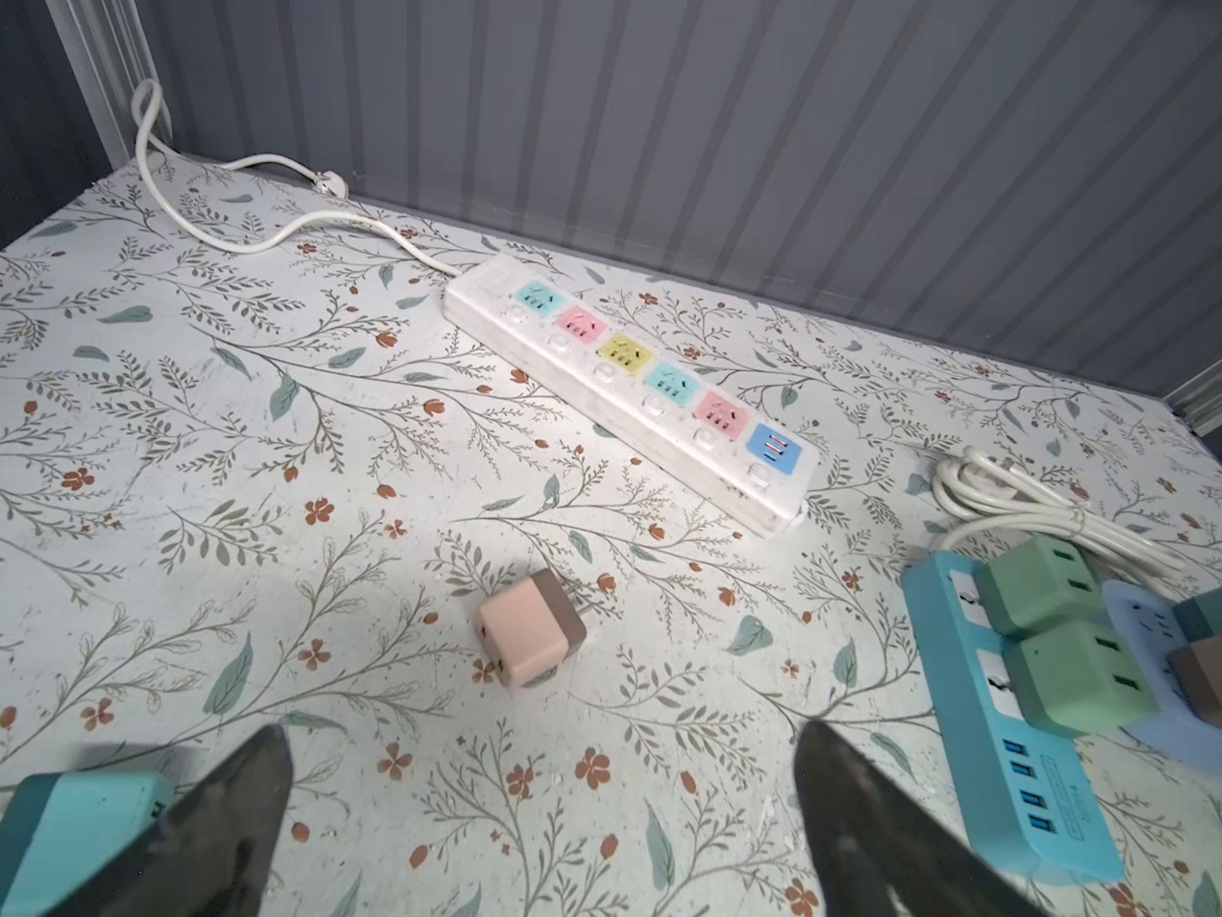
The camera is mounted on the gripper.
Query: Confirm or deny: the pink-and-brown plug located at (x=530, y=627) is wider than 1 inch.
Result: yes
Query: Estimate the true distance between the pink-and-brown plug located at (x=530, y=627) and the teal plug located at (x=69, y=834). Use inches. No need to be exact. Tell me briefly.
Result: Just about 7 inches.
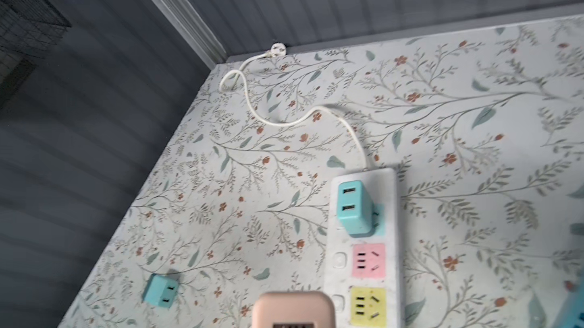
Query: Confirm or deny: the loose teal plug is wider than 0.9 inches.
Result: yes
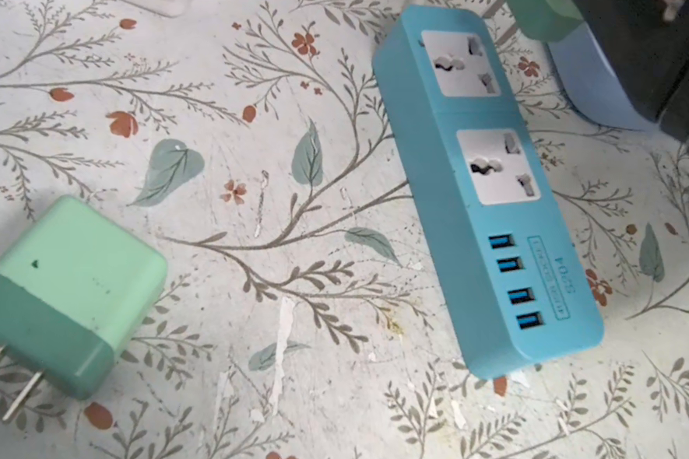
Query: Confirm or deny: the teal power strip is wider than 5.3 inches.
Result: no
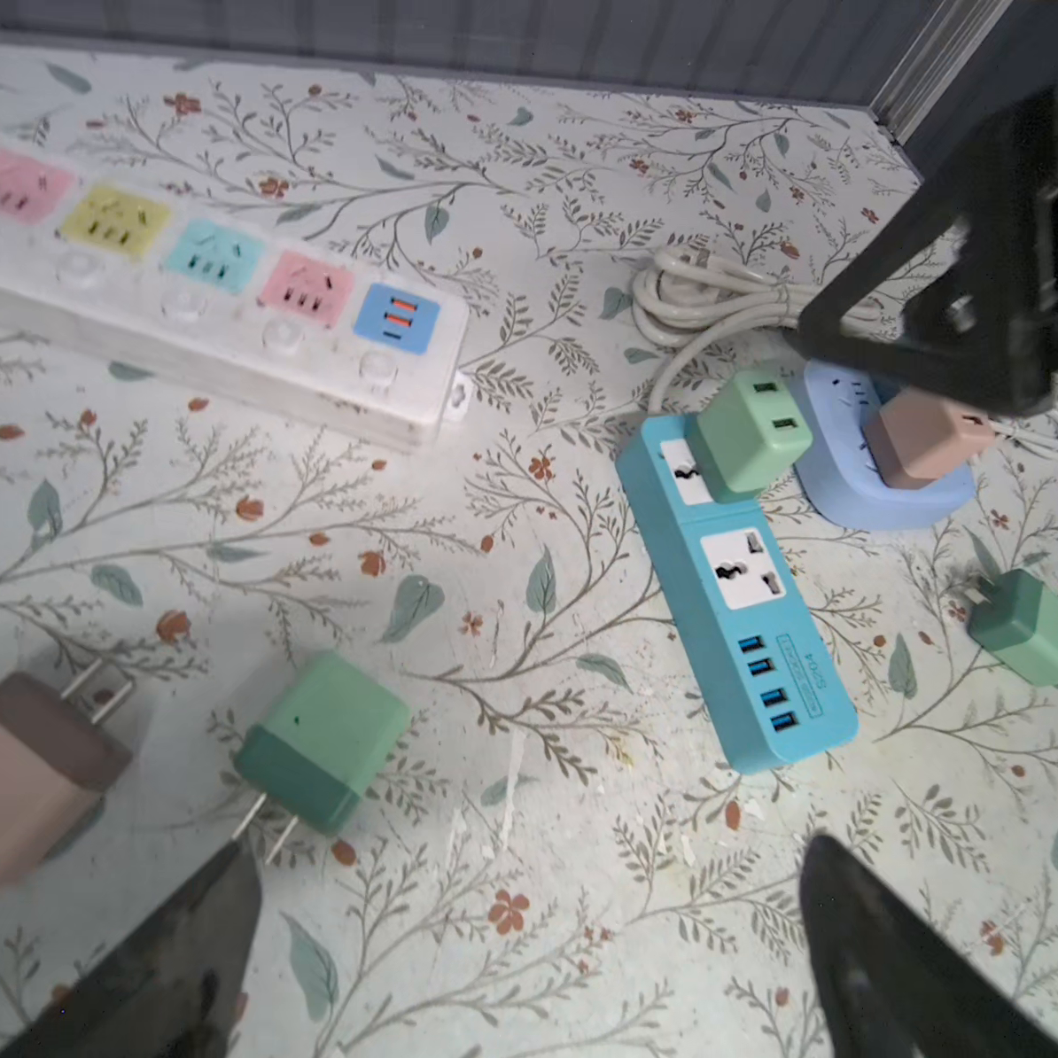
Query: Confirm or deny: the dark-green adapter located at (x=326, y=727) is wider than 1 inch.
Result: yes
